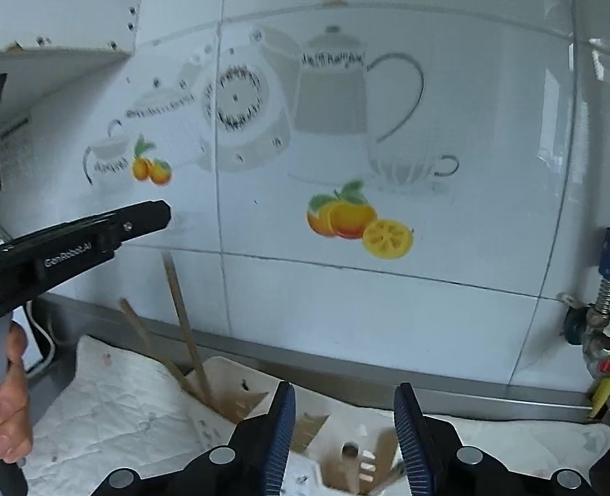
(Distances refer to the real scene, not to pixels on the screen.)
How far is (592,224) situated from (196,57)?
415 millimetres

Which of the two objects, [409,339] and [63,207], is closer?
[409,339]

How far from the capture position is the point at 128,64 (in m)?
0.334

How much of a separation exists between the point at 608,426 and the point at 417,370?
25.0 centimetres

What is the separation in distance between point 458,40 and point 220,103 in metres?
0.225

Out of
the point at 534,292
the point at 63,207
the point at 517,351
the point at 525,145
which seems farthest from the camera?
the point at 63,207

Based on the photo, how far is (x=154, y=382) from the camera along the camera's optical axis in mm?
423

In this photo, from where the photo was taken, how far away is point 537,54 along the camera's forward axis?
0.207 m

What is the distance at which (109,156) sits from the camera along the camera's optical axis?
381 mm

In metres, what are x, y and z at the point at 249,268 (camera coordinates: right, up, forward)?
(-0.059, -0.021, 0.362)

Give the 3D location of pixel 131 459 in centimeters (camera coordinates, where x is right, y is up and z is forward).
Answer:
(-22.7, -24.8, 32.7)

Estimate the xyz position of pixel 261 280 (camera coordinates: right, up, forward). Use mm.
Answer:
(-46, -34, 362)

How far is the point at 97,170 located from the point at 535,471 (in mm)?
675

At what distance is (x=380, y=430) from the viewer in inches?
9.52

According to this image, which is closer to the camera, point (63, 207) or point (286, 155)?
point (286, 155)

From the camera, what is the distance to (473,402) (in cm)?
29.8

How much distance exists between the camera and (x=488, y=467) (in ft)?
0.196

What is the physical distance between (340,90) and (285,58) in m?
0.062

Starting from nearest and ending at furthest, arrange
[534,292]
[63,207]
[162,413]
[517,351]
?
1. [534,292]
2. [517,351]
3. [162,413]
4. [63,207]

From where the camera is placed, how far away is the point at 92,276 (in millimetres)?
466

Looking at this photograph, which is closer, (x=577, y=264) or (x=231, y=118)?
(x=577, y=264)

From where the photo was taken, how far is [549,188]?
0.238m

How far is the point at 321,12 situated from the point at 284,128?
0.118m
